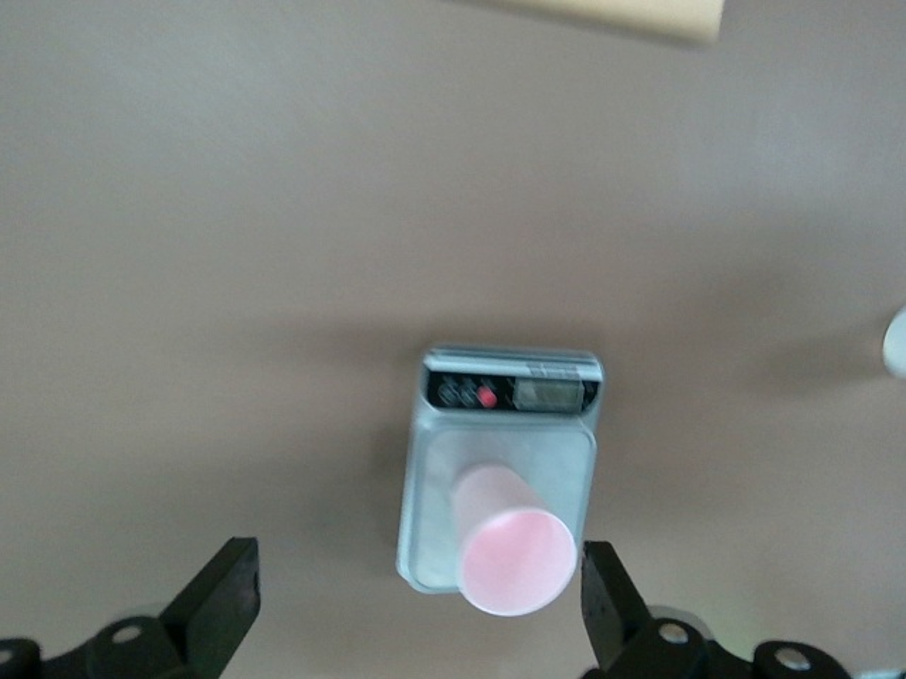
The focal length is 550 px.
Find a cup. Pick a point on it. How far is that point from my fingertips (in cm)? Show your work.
Where the fingertips would meet: pixel (423, 552), depth ~ 16.4 cm
Cup: pixel (517, 550), depth ~ 33.9 cm
Ahead = object depth - fingertip depth = 33.9 - 16.4 = 17.5 cm
Right of the fingertips ~ 4.7 cm
Down from the fingertips ~ 6.5 cm
Total distance = sqrt(ahead**2 + right**2 + down**2) = sqrt(17.5**2 + 4.7**2 + 6.5**2) = 19.3 cm
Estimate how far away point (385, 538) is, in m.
0.46
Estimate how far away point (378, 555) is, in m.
0.46
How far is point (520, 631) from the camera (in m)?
0.51
